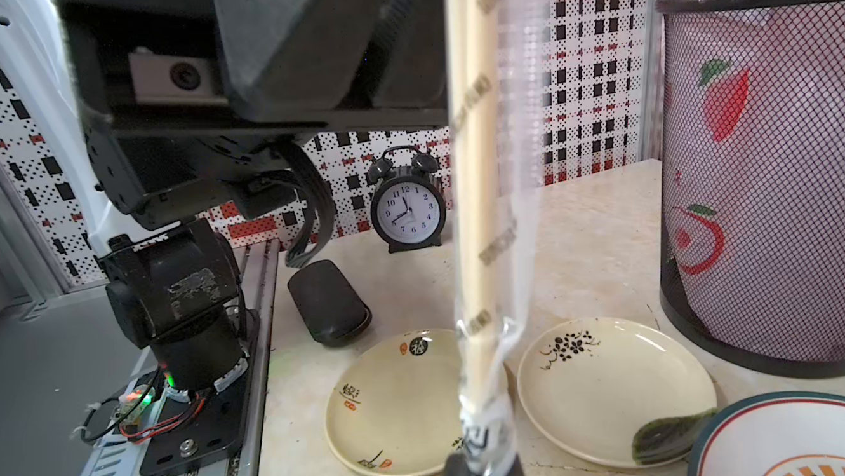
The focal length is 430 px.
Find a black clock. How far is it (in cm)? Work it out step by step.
Pixel: (407, 201)
Edges: (371, 203), (440, 192)
Apparent size = √((440 − 371)² + (203 − 192)²) = 70 px
Physical size ≈ 9.5 cm
Depth = focal length × physical size / apparent size = 430 × 9.5 / 70 = 58.4 cm
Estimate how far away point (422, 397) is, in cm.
37.4
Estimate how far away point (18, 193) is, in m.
0.556
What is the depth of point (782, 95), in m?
0.277
